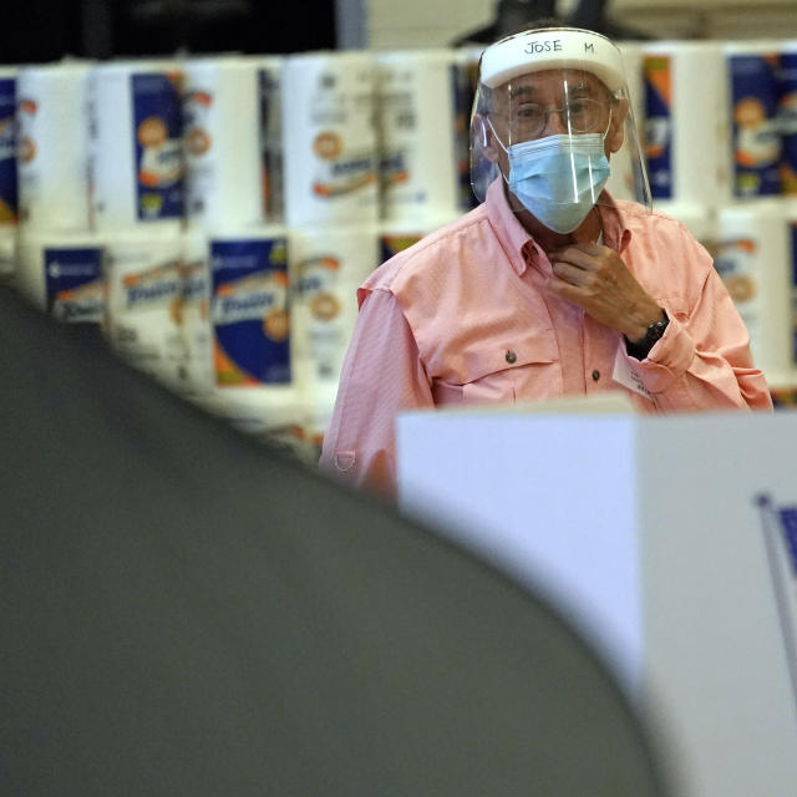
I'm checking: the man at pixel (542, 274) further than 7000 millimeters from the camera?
No
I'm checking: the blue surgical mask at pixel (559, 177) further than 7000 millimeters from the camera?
No
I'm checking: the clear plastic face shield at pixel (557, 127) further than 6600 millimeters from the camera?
No
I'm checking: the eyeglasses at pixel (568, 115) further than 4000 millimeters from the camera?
No
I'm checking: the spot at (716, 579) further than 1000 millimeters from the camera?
Yes
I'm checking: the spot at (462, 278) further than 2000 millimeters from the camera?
Yes
